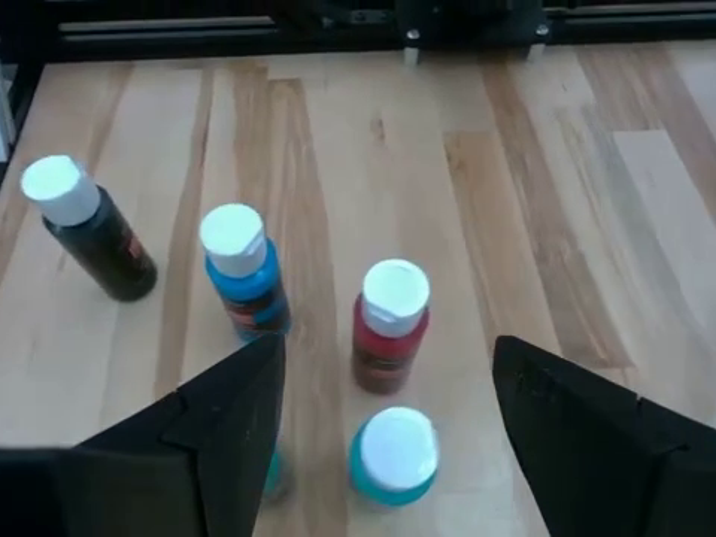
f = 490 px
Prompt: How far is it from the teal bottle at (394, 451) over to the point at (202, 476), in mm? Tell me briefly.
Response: Straight-line distance, the teal bottle at (394, 451) to the point at (202, 476): 113 millimetres.

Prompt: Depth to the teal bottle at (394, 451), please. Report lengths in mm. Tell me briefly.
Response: Seen from the camera, the teal bottle at (394, 451) lies at a depth of 165 millimetres.

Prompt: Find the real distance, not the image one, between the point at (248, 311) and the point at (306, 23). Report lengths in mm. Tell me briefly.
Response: From the point at (248, 311) to the point at (306, 23) it is 270 millimetres.

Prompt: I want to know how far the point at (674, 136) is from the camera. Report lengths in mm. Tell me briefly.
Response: The point at (674, 136) sits 376 millimetres from the camera.

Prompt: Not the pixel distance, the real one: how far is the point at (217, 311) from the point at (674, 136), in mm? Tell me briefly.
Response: The estimated distance from the point at (674, 136) to the point at (217, 311) is 362 millimetres.

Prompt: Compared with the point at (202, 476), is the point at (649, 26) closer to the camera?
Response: No.

